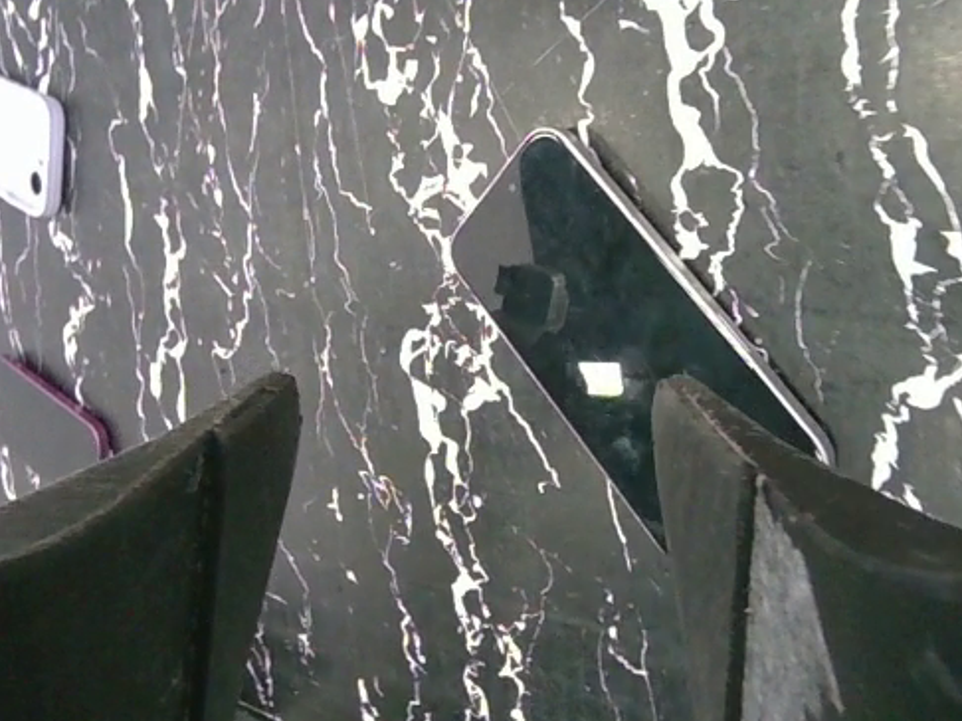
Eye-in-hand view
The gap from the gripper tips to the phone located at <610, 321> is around 14.1 centimetres.
